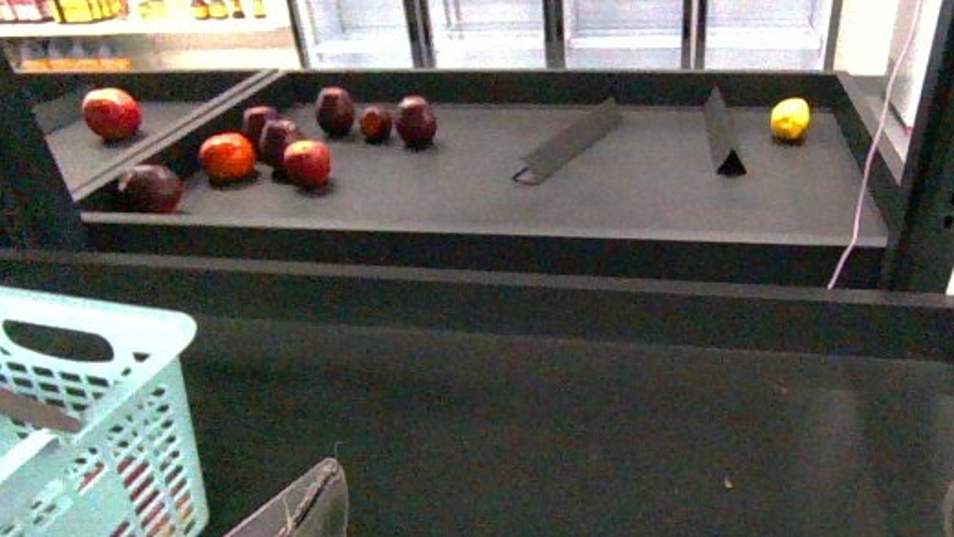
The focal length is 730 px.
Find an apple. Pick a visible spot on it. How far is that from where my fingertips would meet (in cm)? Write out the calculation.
Where the fingertips would meet: pixel (643, 491), depth ≈ 10.0 cm
Apple: pixel (112, 112), depth ≈ 141.4 cm
Ahead = object depth - fingertip depth = 141.4 - 10.0 = 131.4 cm
Right of the fingertips ≈ -93.6 cm
Down from the fingertips ≈ -44.3 cm
Straight-line distance = √(ahead² + right² + down²) = √(131.4² + (-93.6)² + (-44.3)²) = 167.3 cm
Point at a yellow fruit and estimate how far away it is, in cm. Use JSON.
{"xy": [791, 116], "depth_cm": 129.4}
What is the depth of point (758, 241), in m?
0.863
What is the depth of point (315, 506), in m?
0.087
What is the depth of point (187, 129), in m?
1.281
